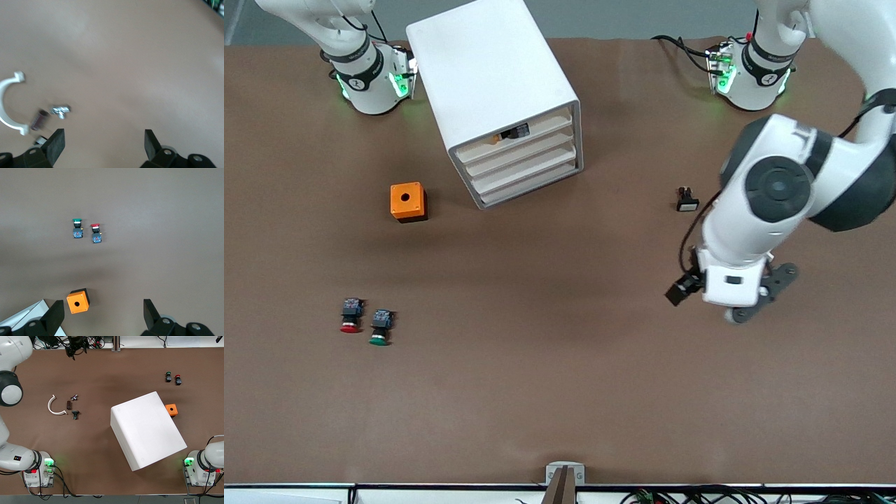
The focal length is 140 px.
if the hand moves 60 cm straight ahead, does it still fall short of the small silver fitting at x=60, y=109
no
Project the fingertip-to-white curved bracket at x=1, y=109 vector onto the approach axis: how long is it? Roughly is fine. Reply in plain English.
The gripper's remaining advance to be level with the white curved bracket at x=1, y=109 is 27 cm.
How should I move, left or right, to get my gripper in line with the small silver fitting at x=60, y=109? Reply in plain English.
Measured against the claw, the small silver fitting at x=60, y=109 lies left.
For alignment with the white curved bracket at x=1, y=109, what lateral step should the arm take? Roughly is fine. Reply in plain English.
Measured sideways from the fingers, the position of the white curved bracket at x=1, y=109 is 35 cm to the left.
